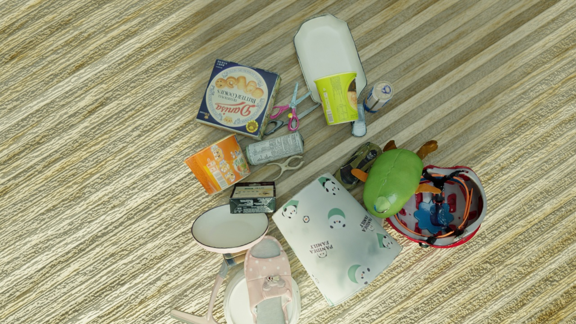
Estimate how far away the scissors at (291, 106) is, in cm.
111.1
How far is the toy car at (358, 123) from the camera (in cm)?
111.9
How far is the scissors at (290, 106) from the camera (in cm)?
110.0
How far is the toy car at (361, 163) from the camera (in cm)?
110.3
